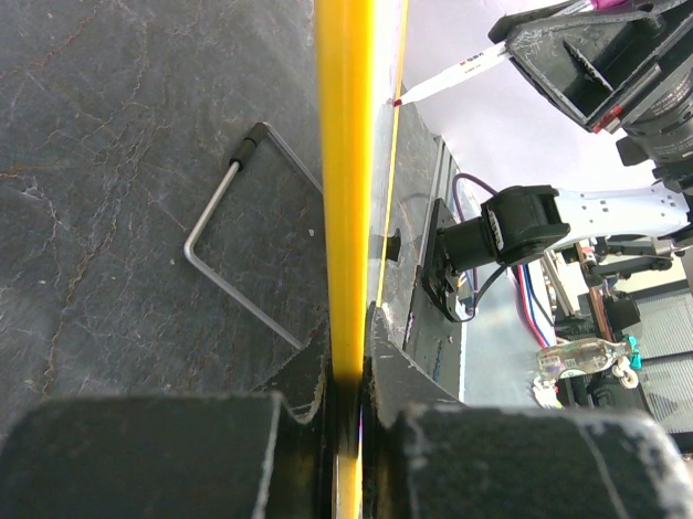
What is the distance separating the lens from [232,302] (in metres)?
0.255

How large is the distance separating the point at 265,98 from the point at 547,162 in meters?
0.625

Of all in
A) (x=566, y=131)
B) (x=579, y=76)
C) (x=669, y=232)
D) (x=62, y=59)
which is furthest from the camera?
(x=566, y=131)

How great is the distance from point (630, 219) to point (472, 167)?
38.3 cm

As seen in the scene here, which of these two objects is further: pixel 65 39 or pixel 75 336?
pixel 65 39

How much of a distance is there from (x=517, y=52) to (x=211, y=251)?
0.208 meters

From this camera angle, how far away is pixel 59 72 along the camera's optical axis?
0.210 meters

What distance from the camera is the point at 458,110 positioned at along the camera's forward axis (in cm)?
76.1

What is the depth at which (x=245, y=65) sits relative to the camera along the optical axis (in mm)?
343

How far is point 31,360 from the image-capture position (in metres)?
0.164

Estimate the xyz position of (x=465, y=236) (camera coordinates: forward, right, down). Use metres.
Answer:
(0.545, 0.151, -0.029)

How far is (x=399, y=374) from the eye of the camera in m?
0.092

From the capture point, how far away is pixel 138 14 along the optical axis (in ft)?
0.869

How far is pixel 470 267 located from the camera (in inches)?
22.28

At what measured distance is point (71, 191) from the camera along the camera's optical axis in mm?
196

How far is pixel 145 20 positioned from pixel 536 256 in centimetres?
46.1

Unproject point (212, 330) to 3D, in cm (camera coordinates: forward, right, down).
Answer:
(23.7, -7.3, 3.9)

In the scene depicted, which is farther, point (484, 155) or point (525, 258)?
point (484, 155)

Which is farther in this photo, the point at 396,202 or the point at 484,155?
the point at 484,155

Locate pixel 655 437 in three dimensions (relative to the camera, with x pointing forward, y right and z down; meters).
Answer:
(0.034, 0.025, 0.014)

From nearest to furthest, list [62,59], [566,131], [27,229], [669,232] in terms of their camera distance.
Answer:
[27,229] → [62,59] → [669,232] → [566,131]

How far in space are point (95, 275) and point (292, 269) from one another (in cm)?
13.8

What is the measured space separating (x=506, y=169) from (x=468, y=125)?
0.393 feet
